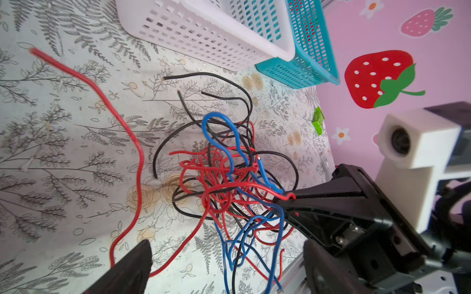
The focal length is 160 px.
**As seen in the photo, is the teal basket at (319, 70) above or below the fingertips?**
above

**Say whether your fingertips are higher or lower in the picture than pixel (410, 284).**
higher

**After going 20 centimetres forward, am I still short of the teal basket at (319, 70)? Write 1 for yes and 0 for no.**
1

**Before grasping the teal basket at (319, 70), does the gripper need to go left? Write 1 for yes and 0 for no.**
0

